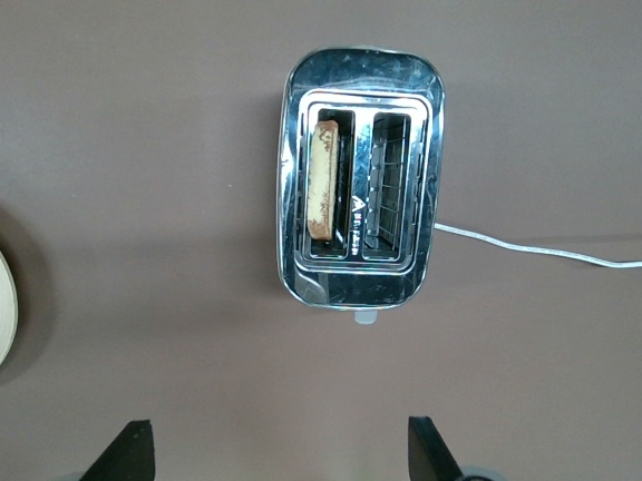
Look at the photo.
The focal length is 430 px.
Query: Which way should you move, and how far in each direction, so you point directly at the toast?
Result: right: 2.5 cm, up: 11.2 cm
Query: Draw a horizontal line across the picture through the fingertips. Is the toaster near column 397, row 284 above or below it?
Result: above
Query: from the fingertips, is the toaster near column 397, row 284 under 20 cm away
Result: no
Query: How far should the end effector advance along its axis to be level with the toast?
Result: 26.9 cm
